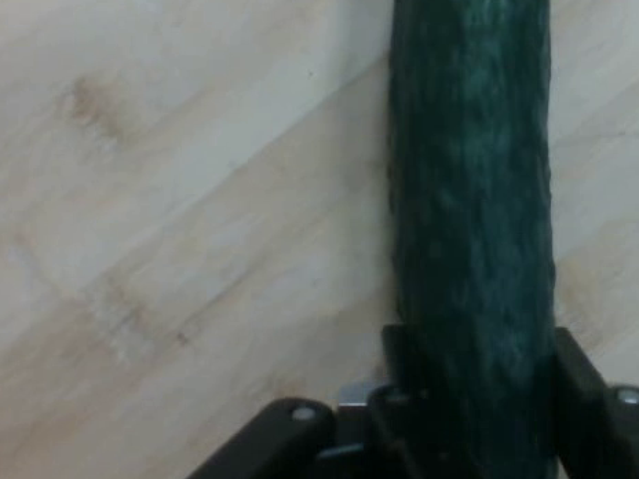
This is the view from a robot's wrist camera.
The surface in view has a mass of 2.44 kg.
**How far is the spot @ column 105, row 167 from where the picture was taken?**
20.0cm

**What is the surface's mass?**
2.44 kg

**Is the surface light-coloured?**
Yes, it is.

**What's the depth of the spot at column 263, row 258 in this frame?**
19.9cm

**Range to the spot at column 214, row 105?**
19.9cm

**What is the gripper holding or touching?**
A dark green cucumber.

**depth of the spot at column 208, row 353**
19.9cm

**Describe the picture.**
A black gripper has its fingers around a long, dark green cucumber above a pale wood-grain surface.

